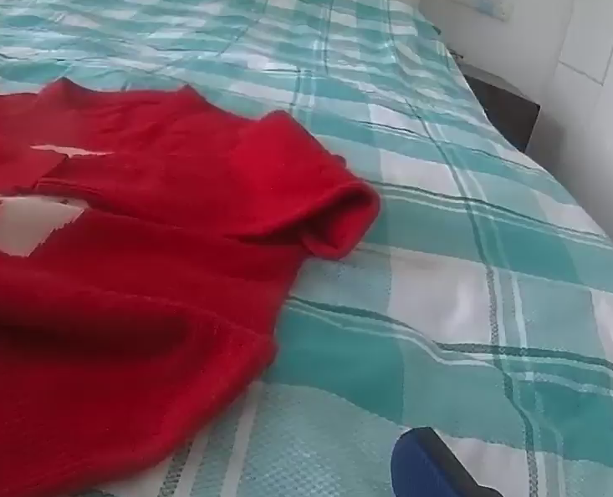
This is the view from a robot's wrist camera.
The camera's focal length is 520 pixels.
Compute the depth of point 197,291 in camera coordinates.
A. 18 cm
B. 26 cm
C. 13 cm
D. 38 cm
B. 26 cm
Is it point 186,261 or point 125,29 that's farther from the camera?
A. point 125,29
B. point 186,261
A. point 125,29
How far into the scene is point 149,41, counting from the camera?
A. 83 cm
B. 171 cm
A. 83 cm
What's the spatial distance between point 592,316 and point 318,334?
A. 23 cm
B. 15 cm
A. 23 cm
point 592,316 vs point 318,334, which is further away
A. point 318,334
B. point 592,316
B. point 592,316
Checking: how far is point 125,29 from point 12,179?
A. 118 cm
B. 322 cm
C. 72 cm
D. 195 cm
C. 72 cm
